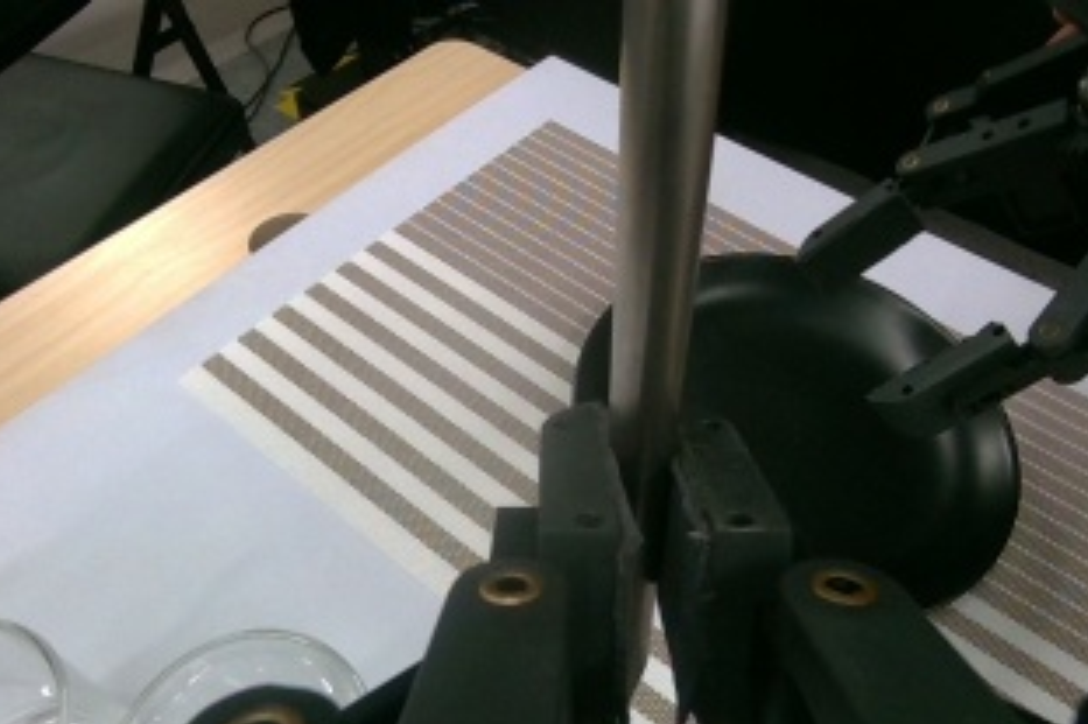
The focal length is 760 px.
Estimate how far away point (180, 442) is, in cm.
36.0
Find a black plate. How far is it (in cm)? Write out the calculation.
Location: (897, 501)
Edge pixels: (731, 257), (974, 578)
Span in pixels = √((974 − 731)² + (578 − 257)²) = 403 px
Real span ≈ 20.0 cm
Distance from the camera = focal length × real span / span in pixels = 760 × 20.0 / 403 = 37.7 cm
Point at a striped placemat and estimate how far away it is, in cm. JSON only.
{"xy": [393, 382], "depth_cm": 38.8}
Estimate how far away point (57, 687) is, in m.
0.22
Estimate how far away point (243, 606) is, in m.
0.32
